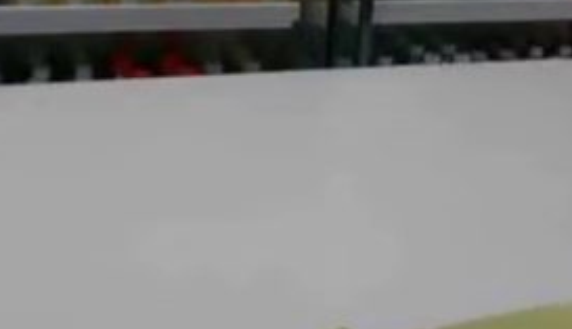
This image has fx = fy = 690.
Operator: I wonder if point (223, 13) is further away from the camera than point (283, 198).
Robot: Yes
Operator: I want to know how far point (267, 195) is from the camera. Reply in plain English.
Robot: 0.402 m, roughly.
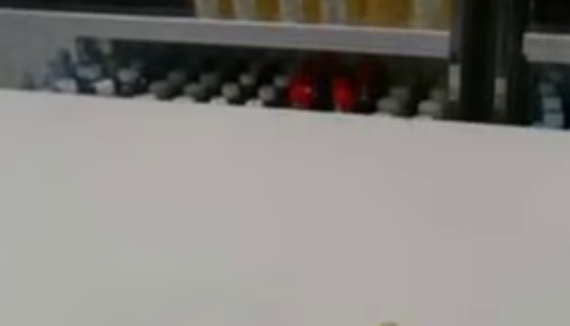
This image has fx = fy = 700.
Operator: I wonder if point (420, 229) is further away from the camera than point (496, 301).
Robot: Yes
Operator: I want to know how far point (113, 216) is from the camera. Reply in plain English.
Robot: 0.465 m, roughly.
